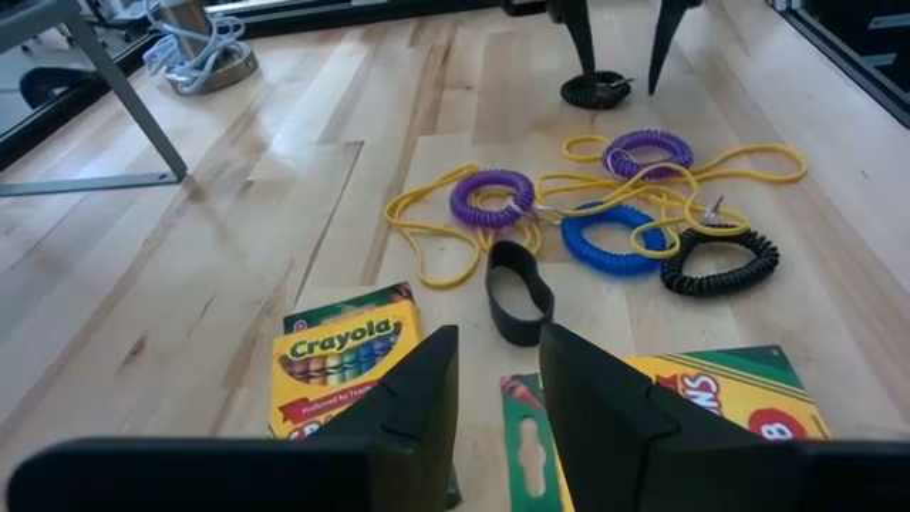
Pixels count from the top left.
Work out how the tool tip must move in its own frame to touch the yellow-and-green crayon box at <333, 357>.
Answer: To get to the yellow-and-green crayon box at <333, 357>: 6.9 centimetres left, 6.0 centimetres down and 9.0 centimetres forward.
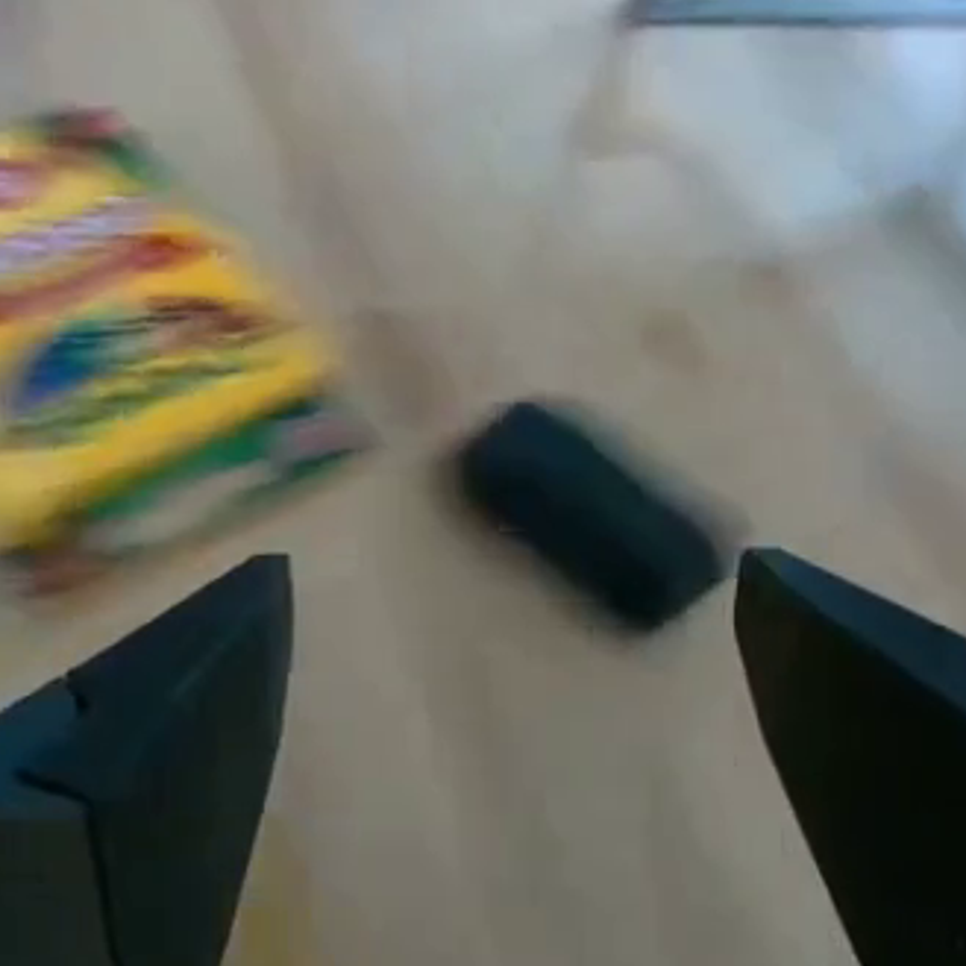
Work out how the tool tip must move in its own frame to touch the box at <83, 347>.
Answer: To get to the box at <83, 347>: 8.2 centimetres left, 0.9 centimetres up and 8.4 centimetres forward.
